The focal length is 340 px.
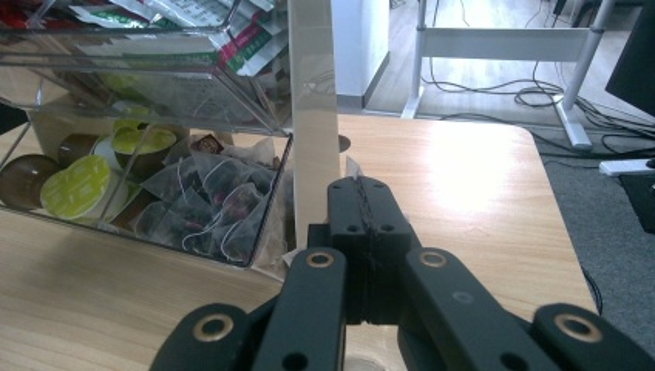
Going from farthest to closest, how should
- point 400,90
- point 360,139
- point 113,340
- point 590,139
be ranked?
point 400,90 → point 590,139 → point 360,139 → point 113,340

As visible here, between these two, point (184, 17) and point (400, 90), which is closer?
point (184, 17)

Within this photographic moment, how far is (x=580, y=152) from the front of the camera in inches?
56.36

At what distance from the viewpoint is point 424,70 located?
2176 mm

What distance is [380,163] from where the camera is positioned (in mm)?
408

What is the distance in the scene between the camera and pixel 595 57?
7.287 feet

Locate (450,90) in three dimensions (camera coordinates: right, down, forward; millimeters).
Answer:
(727, -558, 1974)

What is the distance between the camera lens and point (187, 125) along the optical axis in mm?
246

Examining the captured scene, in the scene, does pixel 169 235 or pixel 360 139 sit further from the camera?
pixel 360 139

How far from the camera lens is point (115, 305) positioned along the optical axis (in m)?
0.277

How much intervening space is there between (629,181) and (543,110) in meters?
0.605

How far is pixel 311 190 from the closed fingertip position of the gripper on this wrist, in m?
0.153

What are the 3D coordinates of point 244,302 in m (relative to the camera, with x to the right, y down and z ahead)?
(-0.066, 0.095, 0.271)

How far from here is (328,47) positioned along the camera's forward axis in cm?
24.7

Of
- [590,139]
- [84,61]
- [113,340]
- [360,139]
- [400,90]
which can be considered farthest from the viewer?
[400,90]

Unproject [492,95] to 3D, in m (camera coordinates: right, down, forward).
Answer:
(0.932, -0.508, 1.886)

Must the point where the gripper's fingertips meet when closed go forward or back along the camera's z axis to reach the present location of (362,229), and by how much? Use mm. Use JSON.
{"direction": "back", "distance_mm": 28}

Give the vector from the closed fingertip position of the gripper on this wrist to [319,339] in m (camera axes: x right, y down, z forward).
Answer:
(-0.010, 0.017, -0.062)

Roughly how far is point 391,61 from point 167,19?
241.9 cm

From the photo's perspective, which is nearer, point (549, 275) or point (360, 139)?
point (549, 275)

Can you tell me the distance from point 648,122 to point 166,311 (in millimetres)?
2143

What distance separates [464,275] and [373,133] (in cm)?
40.8

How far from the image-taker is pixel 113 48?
0.602 ft

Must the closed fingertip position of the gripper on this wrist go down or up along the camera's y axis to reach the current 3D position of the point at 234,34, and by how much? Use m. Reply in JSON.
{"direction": "up", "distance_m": 0.085}

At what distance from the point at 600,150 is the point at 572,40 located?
0.504m

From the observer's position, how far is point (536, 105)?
1756 millimetres

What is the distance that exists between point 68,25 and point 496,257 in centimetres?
34.7
